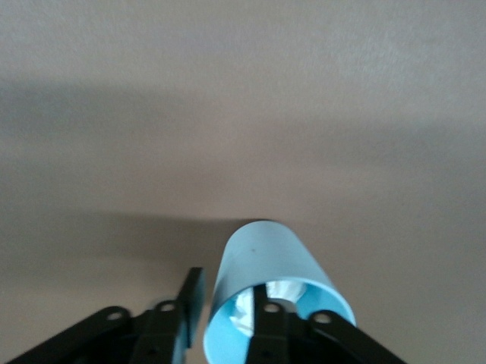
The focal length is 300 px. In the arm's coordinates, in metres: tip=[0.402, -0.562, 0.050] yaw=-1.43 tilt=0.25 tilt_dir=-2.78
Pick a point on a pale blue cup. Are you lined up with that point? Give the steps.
Pale blue cup: pixel (263, 252)
Where the gripper would land: (226, 250)
Gap right in the image ≈ 0.021 m
Gap up in the image ≈ 0.023 m
Image right, in the arm's axes = (cos(yaw), sin(yaw)) = (cos(-1.43), sin(-1.43)) = (0.140, -0.990)
Image up, in the arm's axes = (-sin(yaw), cos(yaw)) = (0.990, 0.140)
Move = gap right × image right + gap up × image up = 0.021 × (0.140, -0.990) + 0.023 × (0.990, 0.140) = (0.026, -0.018) m
Target = tip + move = (0.402, -0.562) + (0.026, -0.018) = (0.428, -0.580) m
Distance to move = √(0.026² + (-0.018)²) = 0.032 m
Lined up (within 0.02 m)? 0.032 ≥ 0.02, so no
